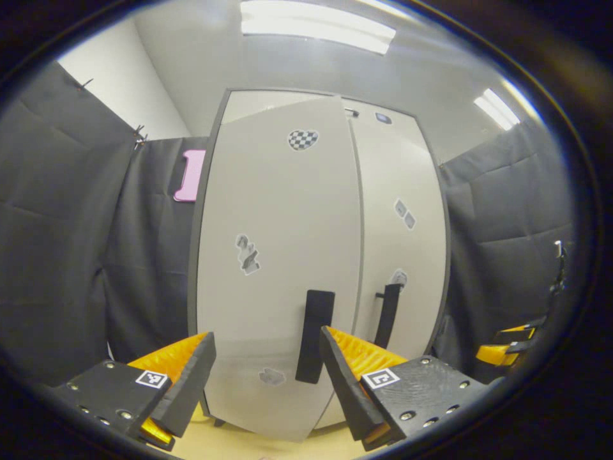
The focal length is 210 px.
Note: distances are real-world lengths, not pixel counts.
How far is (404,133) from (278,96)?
34.8 centimetres

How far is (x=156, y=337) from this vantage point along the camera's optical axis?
655 millimetres

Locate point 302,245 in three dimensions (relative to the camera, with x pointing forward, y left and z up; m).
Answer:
(0.293, 0.005, -0.025)

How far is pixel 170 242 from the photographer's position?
794 mm

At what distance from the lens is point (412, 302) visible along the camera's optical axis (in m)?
0.354

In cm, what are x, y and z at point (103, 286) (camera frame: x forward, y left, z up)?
(58.2, 96.7, -32.4)

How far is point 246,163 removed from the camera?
0.343 m

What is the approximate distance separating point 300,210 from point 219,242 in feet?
0.497

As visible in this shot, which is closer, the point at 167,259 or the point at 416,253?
the point at 416,253

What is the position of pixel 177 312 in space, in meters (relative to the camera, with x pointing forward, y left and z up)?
(0.728, 0.577, -0.441)

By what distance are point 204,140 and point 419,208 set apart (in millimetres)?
1137

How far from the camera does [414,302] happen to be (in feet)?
1.166

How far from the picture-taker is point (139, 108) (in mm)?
1070

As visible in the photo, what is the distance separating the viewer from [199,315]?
300 mm

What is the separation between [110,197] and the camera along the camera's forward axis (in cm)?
66.8

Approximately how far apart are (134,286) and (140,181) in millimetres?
637

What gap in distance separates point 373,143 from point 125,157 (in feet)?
4.104

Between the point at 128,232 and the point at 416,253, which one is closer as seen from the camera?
the point at 416,253

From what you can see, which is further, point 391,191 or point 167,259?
point 167,259

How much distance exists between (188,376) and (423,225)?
458 mm

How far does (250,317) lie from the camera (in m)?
0.291
